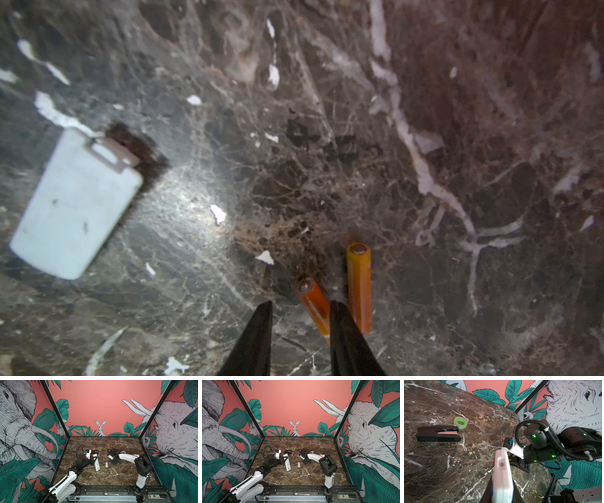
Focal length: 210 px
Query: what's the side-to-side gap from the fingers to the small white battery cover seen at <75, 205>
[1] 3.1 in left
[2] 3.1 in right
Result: [1] 3.1 in left
